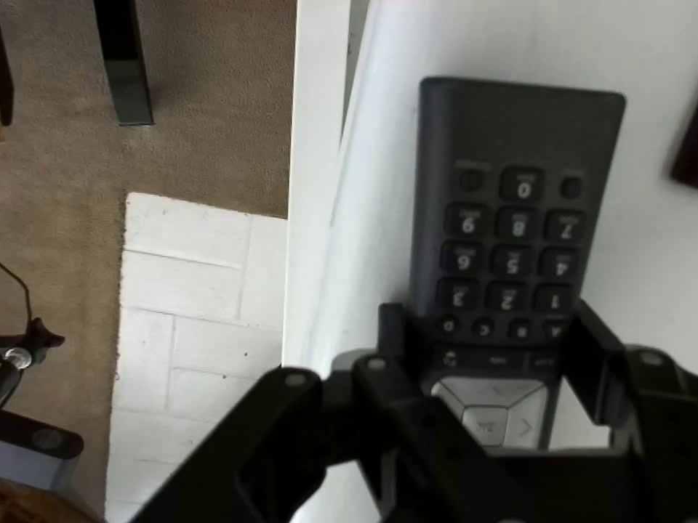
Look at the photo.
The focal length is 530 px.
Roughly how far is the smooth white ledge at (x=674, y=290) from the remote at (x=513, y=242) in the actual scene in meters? 0.076
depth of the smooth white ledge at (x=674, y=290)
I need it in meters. 0.169
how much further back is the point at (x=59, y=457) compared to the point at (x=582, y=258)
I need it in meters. 0.267
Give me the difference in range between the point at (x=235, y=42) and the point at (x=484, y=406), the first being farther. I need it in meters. 1.152
